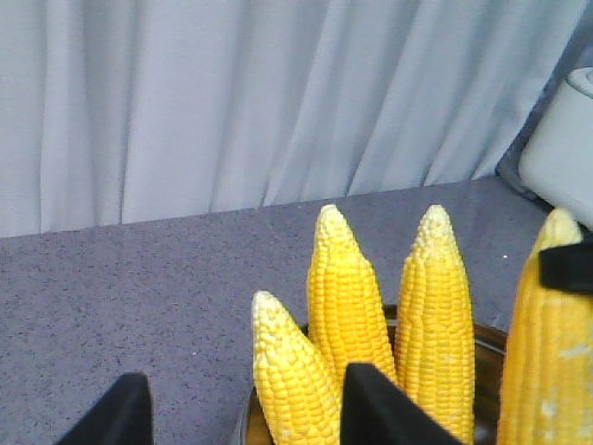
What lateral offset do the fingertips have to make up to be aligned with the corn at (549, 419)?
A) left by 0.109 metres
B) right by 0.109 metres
B
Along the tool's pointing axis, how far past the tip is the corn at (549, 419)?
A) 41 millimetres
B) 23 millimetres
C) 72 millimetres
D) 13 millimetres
C
